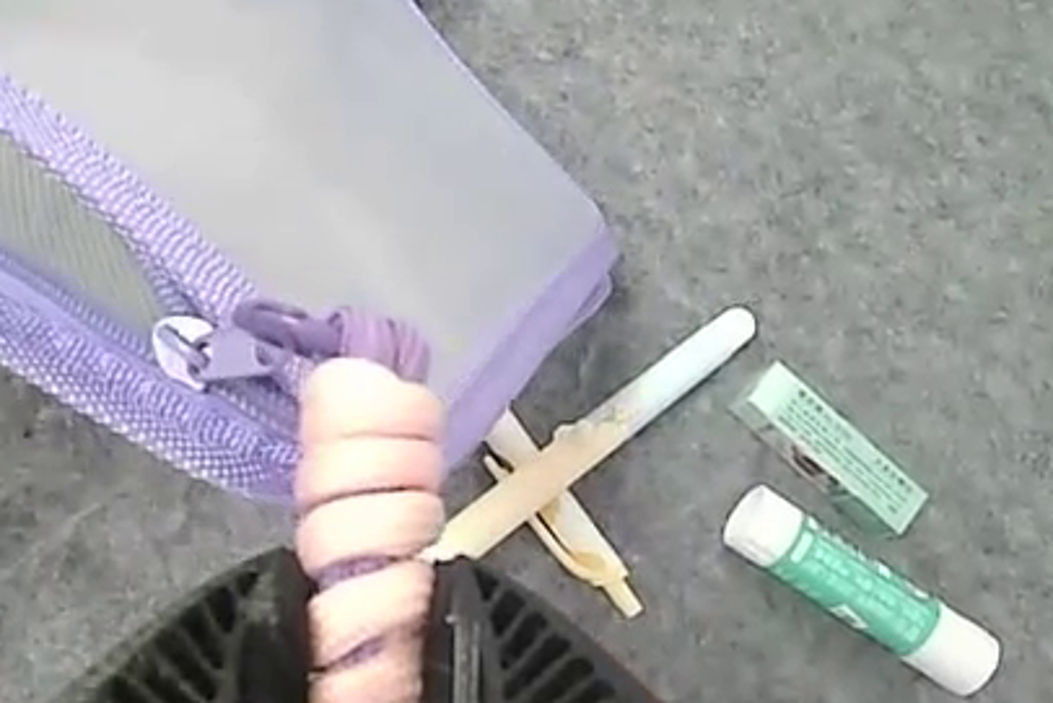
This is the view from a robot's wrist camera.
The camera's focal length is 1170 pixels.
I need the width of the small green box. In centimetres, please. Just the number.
1.9
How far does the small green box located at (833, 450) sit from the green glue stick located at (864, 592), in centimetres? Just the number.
4.1
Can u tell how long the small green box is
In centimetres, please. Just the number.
6.0
